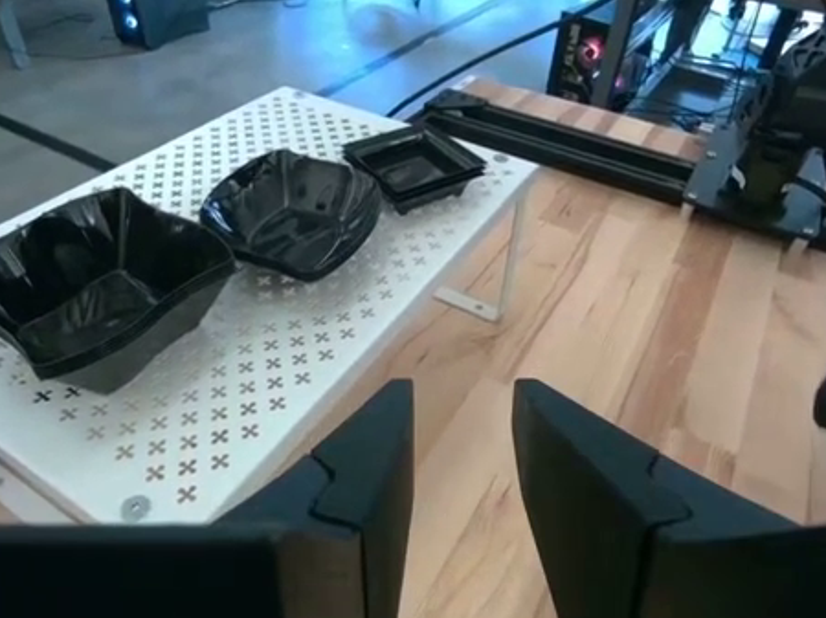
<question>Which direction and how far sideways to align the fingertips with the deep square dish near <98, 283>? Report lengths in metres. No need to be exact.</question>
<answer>Left 0.16 m.</answer>
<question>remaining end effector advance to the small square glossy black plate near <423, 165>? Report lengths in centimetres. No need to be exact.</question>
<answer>About 26 cm.</answer>
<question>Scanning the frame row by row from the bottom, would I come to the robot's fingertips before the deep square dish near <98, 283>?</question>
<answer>Yes.</answer>
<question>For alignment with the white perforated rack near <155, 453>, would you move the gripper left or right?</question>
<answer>Left.</answer>
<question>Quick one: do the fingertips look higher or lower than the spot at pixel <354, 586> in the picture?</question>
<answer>Higher.</answer>
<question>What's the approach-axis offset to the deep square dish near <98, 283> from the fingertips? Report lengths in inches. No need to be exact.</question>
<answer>About 6 in.</answer>
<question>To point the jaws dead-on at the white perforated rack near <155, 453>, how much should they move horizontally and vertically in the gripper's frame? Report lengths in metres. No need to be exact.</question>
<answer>Left 0.11 m, down 0.07 m.</answer>
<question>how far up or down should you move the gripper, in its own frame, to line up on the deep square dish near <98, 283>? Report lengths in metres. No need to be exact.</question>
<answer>Down 0.03 m.</answer>
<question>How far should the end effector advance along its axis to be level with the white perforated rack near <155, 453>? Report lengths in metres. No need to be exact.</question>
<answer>About 0.09 m.</answer>
